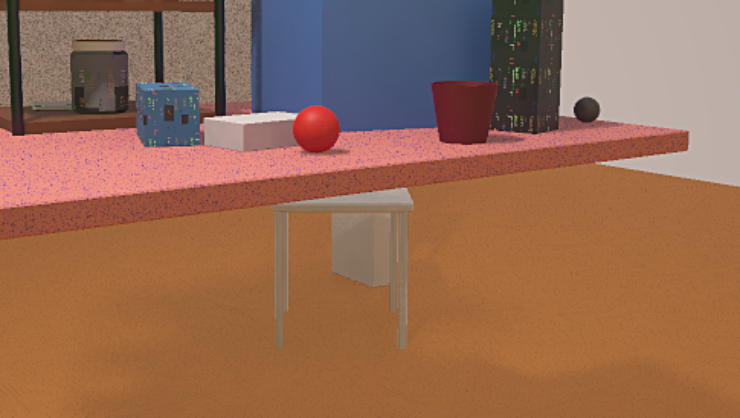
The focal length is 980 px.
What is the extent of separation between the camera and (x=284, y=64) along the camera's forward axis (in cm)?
146.4

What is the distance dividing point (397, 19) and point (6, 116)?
57.6cm

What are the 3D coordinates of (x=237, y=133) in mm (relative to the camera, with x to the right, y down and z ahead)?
(-160, -91, 1170)

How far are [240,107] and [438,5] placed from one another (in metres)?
0.459

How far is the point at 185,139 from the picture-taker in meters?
1.209

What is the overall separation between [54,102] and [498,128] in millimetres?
683

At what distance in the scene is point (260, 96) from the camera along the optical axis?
157.4 centimetres

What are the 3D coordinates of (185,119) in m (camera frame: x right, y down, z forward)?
(-0.230, -0.111, 1.204)

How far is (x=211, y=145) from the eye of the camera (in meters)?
1.211

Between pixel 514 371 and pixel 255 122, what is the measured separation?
1.890 m

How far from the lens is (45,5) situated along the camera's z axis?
1.287 metres

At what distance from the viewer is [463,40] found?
142.5 cm

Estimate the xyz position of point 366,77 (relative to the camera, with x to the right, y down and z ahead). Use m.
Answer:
(-0.004, -0.186, 1.368)

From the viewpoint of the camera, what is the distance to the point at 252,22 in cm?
158.1

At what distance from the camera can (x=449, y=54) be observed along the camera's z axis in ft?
4.657

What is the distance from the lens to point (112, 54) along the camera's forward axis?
4.580ft
